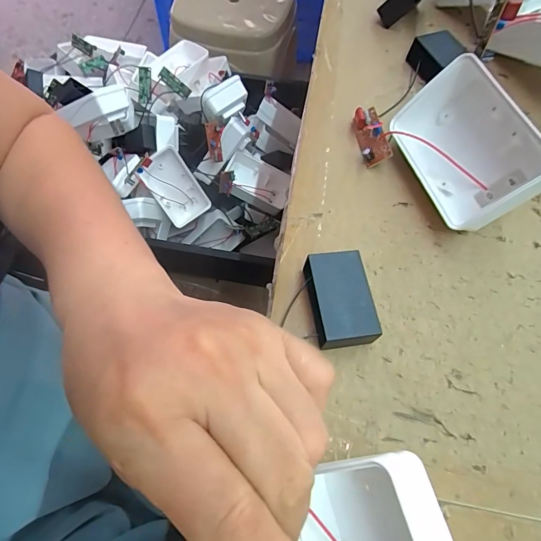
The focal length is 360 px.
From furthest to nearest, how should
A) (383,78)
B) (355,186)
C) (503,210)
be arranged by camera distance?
(383,78) > (355,186) > (503,210)

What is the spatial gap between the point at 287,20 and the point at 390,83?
0.830 m

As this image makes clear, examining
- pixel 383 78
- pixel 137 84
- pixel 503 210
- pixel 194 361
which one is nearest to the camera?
pixel 194 361

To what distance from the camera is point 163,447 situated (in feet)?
0.281

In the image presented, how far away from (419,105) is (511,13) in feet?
0.277

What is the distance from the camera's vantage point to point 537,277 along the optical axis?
21.4 centimetres

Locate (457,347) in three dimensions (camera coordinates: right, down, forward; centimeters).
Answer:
(9.8, 4.1, 19.2)

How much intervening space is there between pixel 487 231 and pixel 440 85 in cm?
9.2

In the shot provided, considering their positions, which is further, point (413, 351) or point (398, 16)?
point (398, 16)

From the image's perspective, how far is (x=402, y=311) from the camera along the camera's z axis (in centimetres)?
20.0

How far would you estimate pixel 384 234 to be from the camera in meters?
0.223

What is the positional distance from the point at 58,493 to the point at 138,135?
16.10 inches

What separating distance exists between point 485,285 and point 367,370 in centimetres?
8.8

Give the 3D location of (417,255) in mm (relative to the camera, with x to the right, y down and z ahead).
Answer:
(86, -8, 217)

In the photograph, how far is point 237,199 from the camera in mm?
488

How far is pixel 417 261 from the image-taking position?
215 millimetres

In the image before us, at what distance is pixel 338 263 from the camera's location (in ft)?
0.625

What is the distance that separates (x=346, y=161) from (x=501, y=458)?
0.188m

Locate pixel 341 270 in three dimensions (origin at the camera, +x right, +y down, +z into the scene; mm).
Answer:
(36, 1, 188)

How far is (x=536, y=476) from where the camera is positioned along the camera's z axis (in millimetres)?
166

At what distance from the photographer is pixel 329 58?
298 millimetres

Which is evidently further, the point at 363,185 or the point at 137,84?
the point at 137,84
